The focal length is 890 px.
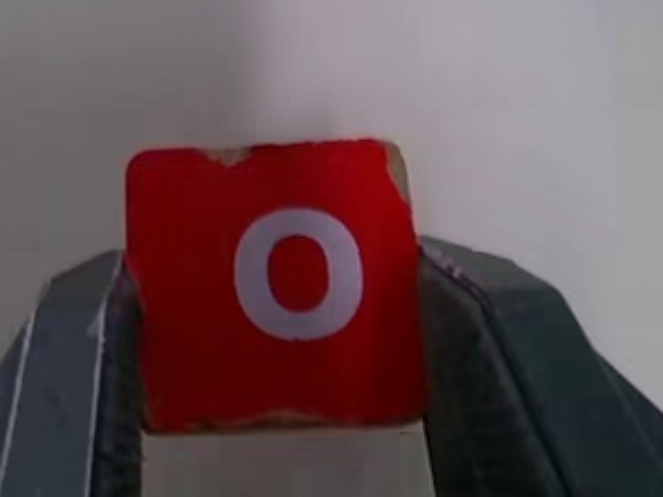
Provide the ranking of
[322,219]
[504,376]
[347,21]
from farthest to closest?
[347,21] → [322,219] → [504,376]

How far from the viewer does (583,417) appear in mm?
69

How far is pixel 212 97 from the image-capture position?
0.120m

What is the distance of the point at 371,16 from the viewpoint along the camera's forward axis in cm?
12.3

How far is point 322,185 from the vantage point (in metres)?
0.098

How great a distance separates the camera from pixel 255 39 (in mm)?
122

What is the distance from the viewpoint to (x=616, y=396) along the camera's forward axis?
71 mm

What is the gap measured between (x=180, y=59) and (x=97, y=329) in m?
0.055

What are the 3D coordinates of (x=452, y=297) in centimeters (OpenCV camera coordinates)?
(1.1, 0.5, 8.7)

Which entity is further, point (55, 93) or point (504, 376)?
point (55, 93)

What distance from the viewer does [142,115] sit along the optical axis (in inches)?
4.67

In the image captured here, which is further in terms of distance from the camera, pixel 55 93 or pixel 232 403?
pixel 55 93

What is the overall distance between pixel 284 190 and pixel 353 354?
1.9 cm

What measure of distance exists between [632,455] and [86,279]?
0.051 metres

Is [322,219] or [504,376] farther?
[322,219]

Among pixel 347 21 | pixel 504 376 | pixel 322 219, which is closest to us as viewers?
pixel 504 376

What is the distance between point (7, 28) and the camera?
120 mm

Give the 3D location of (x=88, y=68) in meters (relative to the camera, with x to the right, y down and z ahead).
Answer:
(-0.034, -0.025, 0.119)

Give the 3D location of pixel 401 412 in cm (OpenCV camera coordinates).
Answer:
(0.7, 1.7, 9.4)

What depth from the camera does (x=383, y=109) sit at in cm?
12.1

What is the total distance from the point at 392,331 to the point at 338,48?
0.045 metres
